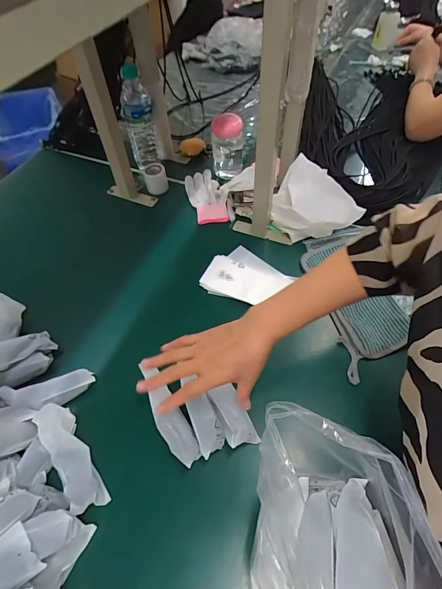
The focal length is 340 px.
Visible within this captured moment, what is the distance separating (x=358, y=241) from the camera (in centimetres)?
39.0

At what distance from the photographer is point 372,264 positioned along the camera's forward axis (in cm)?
37.4

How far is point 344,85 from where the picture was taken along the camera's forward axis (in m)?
1.146

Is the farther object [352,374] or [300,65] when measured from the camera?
[300,65]

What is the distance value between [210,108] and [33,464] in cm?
103.7

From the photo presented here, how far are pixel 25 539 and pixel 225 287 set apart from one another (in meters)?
0.439

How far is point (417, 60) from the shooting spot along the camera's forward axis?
0.938m

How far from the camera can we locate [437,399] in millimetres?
256

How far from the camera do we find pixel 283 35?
0.705 metres

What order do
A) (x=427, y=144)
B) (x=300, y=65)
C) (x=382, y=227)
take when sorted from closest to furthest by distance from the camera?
(x=382, y=227)
(x=300, y=65)
(x=427, y=144)

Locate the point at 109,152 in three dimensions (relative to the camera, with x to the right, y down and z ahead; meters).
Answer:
(-0.239, -0.303, 0.717)

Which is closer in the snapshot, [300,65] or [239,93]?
[300,65]

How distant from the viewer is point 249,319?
41.7cm

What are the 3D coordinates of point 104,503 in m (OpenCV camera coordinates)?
(-0.153, 0.276, 0.441)

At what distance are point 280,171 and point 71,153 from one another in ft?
1.891

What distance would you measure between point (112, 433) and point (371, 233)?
18.67 inches

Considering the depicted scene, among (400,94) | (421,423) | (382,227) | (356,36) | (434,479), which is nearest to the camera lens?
(434,479)

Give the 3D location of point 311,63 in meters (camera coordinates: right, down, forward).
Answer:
(0.162, -0.416, 0.602)

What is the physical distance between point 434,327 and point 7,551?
0.490 metres

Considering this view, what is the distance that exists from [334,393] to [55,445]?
1.321 feet

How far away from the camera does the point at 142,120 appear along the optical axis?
2.493 feet

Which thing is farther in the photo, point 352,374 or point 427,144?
point 427,144

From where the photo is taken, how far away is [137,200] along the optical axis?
79.3cm
